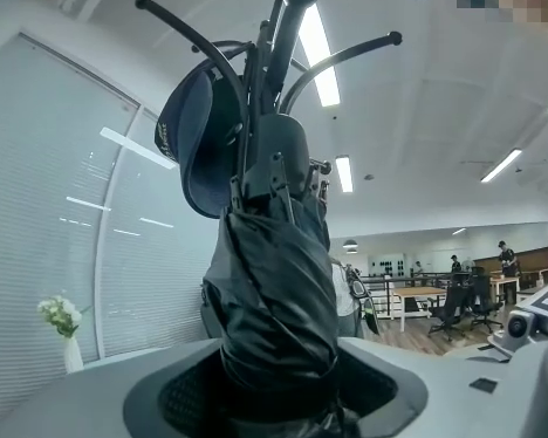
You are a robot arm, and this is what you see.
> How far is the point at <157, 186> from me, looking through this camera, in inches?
It's roughly 49.7 in from the lens.
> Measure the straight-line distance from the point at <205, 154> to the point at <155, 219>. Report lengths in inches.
Around 52.5 in.
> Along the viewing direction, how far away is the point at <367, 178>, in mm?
About 3887 mm from the camera.
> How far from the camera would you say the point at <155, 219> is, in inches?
Estimated at 47.5 in.
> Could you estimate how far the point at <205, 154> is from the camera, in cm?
About 16.1 cm.
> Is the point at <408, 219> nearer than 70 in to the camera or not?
No
